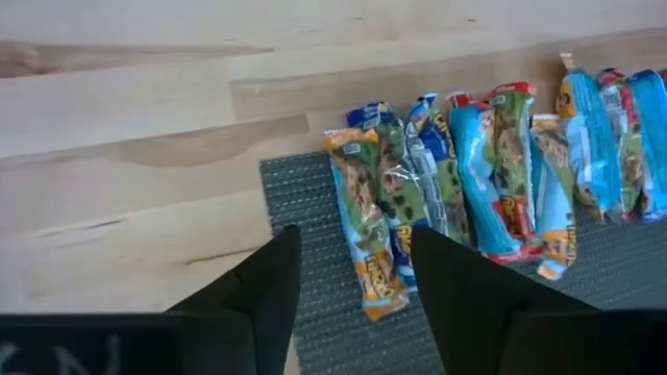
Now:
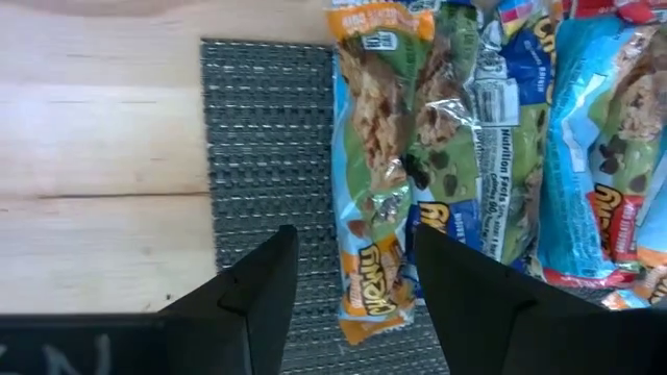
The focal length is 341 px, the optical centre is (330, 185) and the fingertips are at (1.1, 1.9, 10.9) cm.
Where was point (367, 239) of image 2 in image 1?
[368, 251]
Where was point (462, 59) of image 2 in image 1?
[396, 146]
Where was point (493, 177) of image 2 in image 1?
[434, 204]
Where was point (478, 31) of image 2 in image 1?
[403, 129]
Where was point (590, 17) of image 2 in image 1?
[463, 107]
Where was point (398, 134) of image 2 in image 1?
[371, 191]
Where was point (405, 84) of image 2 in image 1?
[369, 166]
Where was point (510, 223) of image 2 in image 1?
[449, 228]
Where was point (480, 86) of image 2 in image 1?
[413, 156]
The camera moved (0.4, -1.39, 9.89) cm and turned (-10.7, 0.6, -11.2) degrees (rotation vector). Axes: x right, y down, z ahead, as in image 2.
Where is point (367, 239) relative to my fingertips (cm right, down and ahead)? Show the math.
Same point in image 1: (368, 251)
Lens distortion: small
Without the rotation = (368, 251) rotated by (10.7, -0.6, 11.2) degrees = (357, 192)
Disparity in y = 192 - 239 = -47 px
Pixels from centre = 192 - 185 = 7 px
Depth = (focal length * move down - pixels from centre * move ahead) / disparity = (341 * (-1.39) - 7 * 9.89) / (-47) = (-473.99 - 69.23) / (-47) = -543.22 / (-47) = 11.6 cm
Right of the camera = (x - centre x) * depth / focal length = (367 - 330) * 11.6 / 341 = 1.3 cm
Down from the camera = (y - centre y) * depth / focal length = (239 - 185) * 11.6 / 341 = 1.8 cm
Offset = (right, down, depth) - fingertips = (1.3, 1.8, 11.6) - (1.1, 1.9, 10.9) = (0.2, -0.1, 0.7) cm
Between the fingers? maybe
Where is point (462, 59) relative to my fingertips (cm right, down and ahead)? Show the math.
Same point in image 1: (396, 146)
Lens distortion: small
Without the rotation = (396, 146) rotated by (10.7, -0.6, 11.2) degrees = (408, 94)
Disparity in x = 408 - 462 = -54 px
Pixels from centre = 408 - 330 = 78 px
Depth = (focal length * move right - pixels from centre * move ahead) / disparity = (341 * 0.4 - 78 * 9.89) / (-54) = (136.4 - 771.42) / (-54) = -635.02 / (-54) = 11.8 cm
Right of the camera = (x - centre x) * depth / focal length = (462 - 330) * 11.8 / 341 = 4.6 cm
Down from the camera = (y - centre y) * depth / focal length = (59 - 185) * 11.8 / 341 = -4.4 cm
Offset = (right, down, depth) - fingertips = (4.6, -4.4, 11.8) - (1.1, 1.9, 10.9) = (3.5, -6.3, 0.9) cm
Between the fingers? no
